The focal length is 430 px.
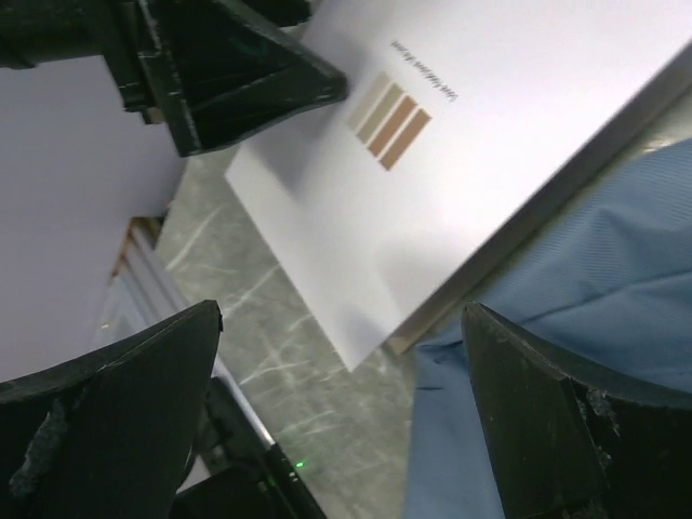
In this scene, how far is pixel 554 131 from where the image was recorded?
5.98 inches

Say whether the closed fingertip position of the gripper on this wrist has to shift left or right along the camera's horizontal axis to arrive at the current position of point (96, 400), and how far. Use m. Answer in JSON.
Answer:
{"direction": "left", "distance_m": 0.043}

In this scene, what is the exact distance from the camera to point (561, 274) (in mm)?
156

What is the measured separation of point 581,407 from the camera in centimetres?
7.0

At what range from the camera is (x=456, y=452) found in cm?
18.6

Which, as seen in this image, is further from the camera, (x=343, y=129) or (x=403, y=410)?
(x=403, y=410)

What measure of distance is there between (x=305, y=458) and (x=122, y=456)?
0.782 ft

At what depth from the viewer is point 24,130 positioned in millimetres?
323

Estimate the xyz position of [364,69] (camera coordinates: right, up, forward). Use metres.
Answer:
(0.005, 0.090, 0.203)

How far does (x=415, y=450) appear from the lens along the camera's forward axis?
0.202 m

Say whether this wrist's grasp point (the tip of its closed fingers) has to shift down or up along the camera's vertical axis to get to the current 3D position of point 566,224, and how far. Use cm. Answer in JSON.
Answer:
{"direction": "up", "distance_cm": 3.1}

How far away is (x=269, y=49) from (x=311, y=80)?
0.082 feet

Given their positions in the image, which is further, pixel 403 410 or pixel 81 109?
pixel 81 109

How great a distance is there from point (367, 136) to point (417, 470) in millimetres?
162

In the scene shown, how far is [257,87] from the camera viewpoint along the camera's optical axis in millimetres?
186

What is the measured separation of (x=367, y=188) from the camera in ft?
0.674

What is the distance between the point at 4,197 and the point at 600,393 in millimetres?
436

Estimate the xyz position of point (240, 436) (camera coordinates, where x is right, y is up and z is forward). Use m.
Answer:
(-0.090, -0.141, 0.334)

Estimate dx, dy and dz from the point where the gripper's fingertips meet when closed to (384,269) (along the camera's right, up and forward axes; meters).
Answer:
(0.019, 0.013, 0.052)

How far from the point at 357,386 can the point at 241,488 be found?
121mm

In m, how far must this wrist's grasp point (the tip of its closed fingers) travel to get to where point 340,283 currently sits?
0.069

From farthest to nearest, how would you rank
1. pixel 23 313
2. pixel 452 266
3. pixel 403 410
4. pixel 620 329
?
pixel 23 313 > pixel 403 410 > pixel 452 266 > pixel 620 329

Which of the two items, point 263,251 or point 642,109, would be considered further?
point 263,251

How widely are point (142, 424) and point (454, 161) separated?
0.144 m

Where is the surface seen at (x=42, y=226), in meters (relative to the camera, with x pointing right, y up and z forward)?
(-0.285, 0.028, 0.384)

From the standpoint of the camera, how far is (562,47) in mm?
149

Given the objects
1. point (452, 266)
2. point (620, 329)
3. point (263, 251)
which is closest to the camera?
point (620, 329)
